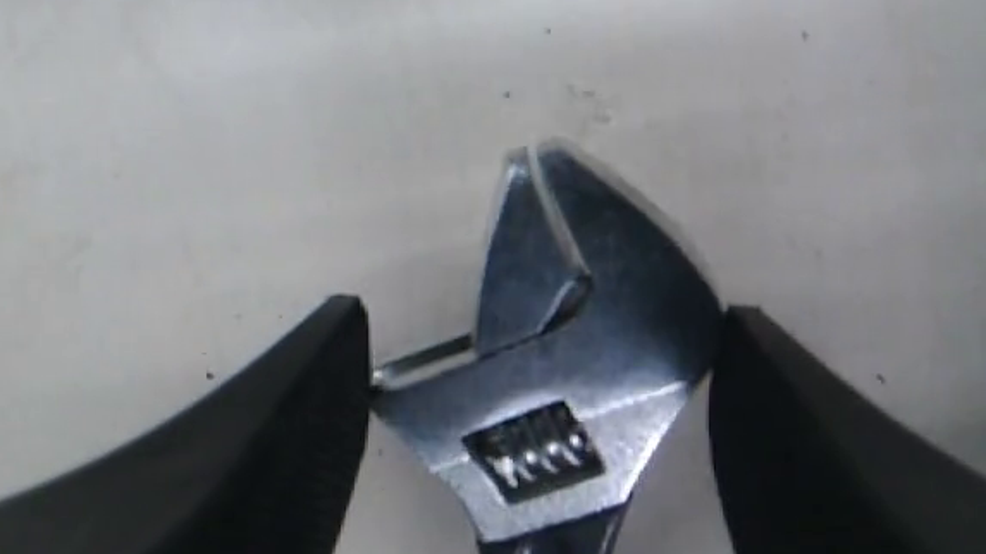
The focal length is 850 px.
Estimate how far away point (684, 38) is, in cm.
15.0
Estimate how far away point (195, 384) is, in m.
0.163
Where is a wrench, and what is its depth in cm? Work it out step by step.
Location: (548, 415)
Endpoints: (470, 513), (656, 214)
Size in the image = √((656 − 470)² + (513 − 214)²) = 352 px
True size ≈ 4.8 cm
Depth = focal length × true size / size in the image = 850 × 4.8 / 352 = 11.6 cm
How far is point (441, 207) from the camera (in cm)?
15.6
